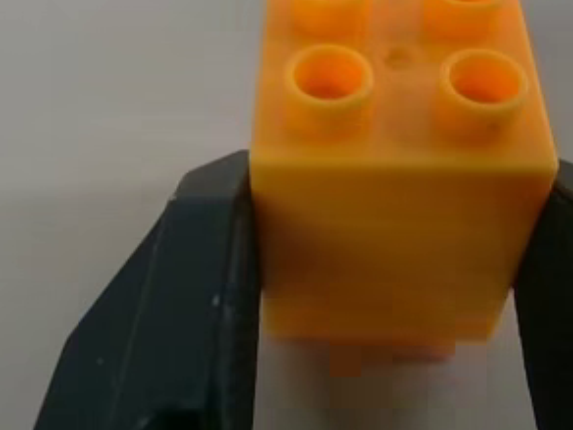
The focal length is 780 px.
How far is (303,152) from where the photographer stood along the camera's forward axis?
0.256 ft

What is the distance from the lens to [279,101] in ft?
0.271

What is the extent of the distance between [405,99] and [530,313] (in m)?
0.029

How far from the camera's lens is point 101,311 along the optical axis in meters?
0.068

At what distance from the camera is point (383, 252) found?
0.290 feet

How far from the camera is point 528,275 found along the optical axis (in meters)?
0.089

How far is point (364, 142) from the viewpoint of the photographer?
0.079 metres

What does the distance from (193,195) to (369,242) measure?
21mm

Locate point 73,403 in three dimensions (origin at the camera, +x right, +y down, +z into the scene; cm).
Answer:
(-1.7, 1.5, 6.3)

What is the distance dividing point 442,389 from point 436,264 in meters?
0.015

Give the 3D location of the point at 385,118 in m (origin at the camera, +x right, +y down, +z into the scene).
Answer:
(0.010, -0.010, 0.081)

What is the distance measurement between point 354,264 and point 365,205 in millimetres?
11

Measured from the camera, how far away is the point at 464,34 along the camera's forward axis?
0.087 metres

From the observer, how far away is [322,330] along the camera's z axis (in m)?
0.098

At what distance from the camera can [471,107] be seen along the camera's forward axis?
7.5cm

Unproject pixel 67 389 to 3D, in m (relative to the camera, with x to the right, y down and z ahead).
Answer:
(-0.017, 0.014, 0.064)
